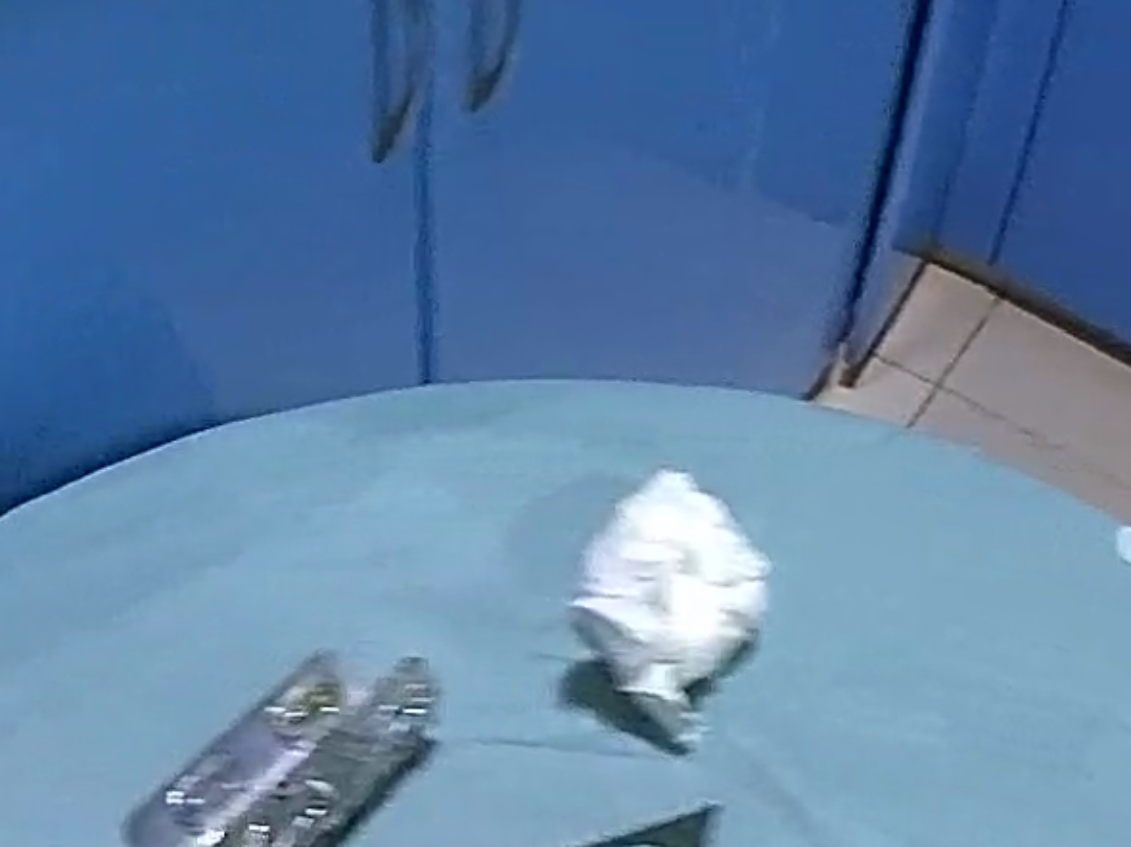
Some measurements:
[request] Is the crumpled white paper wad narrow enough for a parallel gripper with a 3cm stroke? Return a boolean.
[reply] False
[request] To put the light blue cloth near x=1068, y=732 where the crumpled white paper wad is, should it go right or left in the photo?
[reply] Left
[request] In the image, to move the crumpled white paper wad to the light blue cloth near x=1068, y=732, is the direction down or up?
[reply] Down
